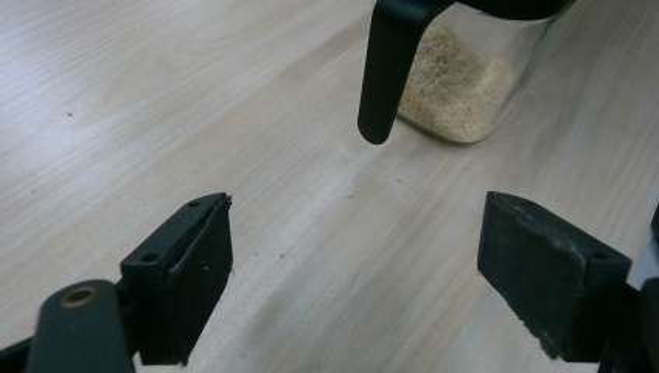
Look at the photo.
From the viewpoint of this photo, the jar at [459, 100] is 14.7 cm away.
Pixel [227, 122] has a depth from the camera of 17.6 cm.
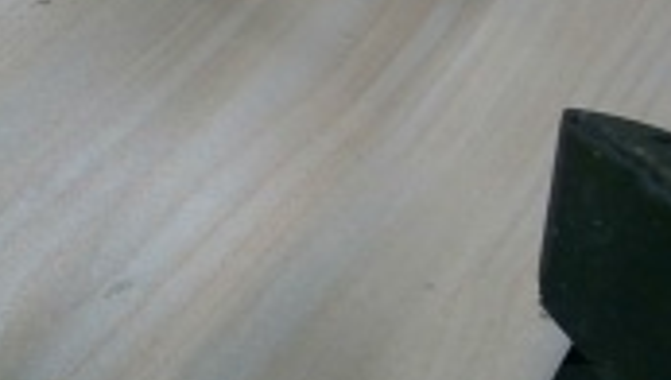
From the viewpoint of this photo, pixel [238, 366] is 12.8 cm away.
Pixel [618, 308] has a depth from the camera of 9.2 cm.
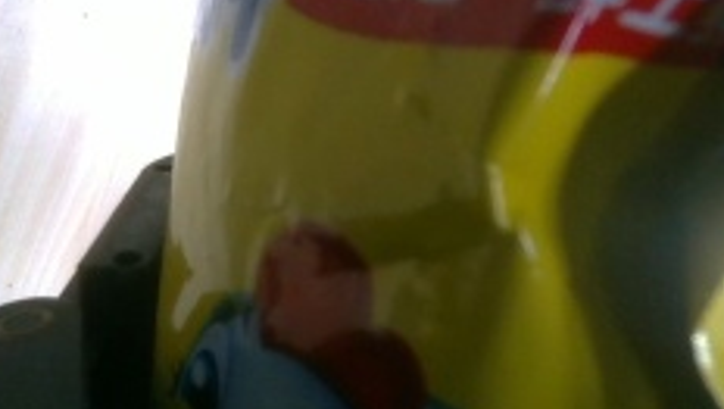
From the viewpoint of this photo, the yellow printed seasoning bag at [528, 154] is 5.3 cm away.
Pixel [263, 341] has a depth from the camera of 6.2 cm.
